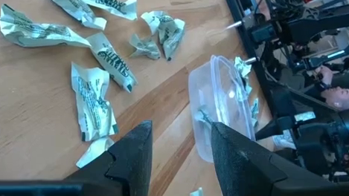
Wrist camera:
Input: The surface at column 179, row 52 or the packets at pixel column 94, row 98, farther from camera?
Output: Probably the surface at column 179, row 52.
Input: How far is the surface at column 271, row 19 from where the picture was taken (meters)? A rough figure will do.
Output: 0.64 m, roughly.
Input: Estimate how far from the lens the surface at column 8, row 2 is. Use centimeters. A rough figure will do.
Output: 15 cm, roughly.
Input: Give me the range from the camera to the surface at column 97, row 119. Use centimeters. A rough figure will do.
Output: 18 cm or so.
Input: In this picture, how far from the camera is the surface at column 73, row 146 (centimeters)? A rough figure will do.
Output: Looks like 16 cm.
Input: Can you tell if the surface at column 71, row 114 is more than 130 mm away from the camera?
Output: Yes.
